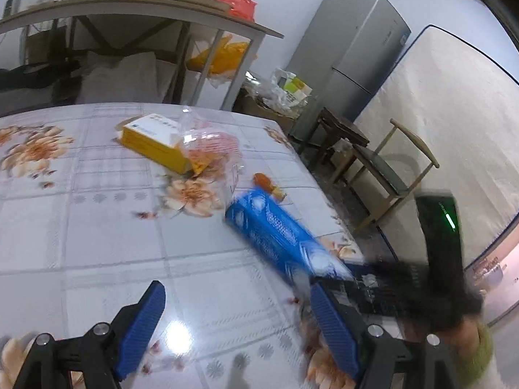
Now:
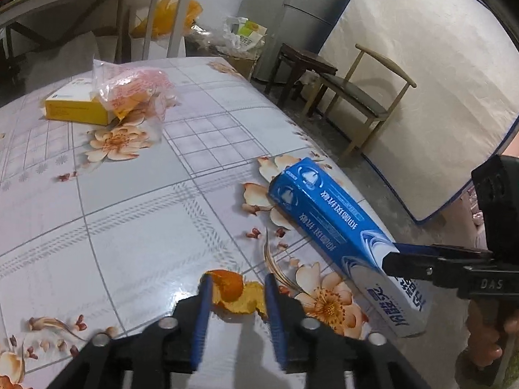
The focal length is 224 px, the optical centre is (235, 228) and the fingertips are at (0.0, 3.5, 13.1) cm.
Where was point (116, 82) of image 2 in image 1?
[198, 135]
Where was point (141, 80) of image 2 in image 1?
[219, 141]
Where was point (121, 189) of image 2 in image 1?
[198, 243]
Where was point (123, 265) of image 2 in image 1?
[199, 308]
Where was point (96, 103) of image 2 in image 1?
[177, 150]
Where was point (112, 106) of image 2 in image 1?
[189, 156]
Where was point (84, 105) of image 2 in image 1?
[165, 149]
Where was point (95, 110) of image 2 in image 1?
[174, 156]
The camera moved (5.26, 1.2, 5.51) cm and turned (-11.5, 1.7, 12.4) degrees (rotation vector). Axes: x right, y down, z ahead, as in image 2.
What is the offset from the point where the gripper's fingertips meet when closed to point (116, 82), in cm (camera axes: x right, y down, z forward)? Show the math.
Match in image 1: (198, 135)
Lens distortion: too large to triangulate
Depth: about 18.4 cm
Right of the camera: about -13.3 cm
Down from the camera: about -16.4 cm
From the fingertips = (right, down, depth) - fingertips = (-13.3, -16.4, 18.4) - (0.0, 3.5, 13.1) = (-13.3, -19.9, 5.3) cm
Between the fingers? no
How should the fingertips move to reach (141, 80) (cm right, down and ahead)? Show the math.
Match in image 1: (219, 141)
Lens distortion: too large to triangulate
Depth: about 20.7 cm
Right of the camera: about -11.3 cm
Down from the camera: about -17.8 cm
From the fingertips = (right, down, depth) - fingertips = (-11.3, -17.8, 20.7) - (0.0, 3.5, 13.1) = (-11.3, -21.3, 7.6) cm
Between the fingers? no
